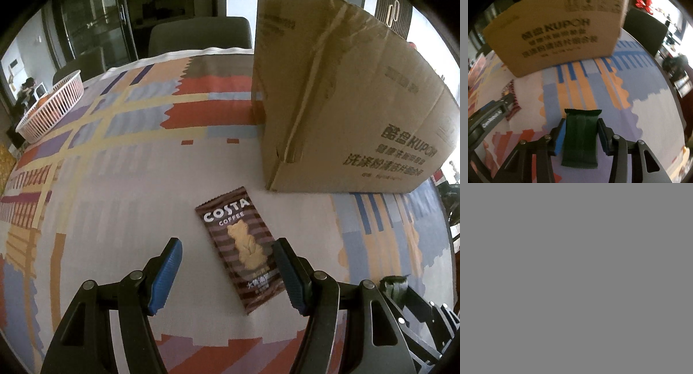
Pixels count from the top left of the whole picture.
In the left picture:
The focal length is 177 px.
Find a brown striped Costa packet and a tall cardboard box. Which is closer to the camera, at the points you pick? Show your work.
Brown striped Costa packet: at (241, 250), depth ≈ 12.4 cm
Tall cardboard box: at (345, 115), depth ≈ 7.3 cm
Compare the depths: 7.3 < 12.4
Closer: tall cardboard box
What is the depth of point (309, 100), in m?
0.07
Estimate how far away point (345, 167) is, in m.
0.11
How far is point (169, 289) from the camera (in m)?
0.08
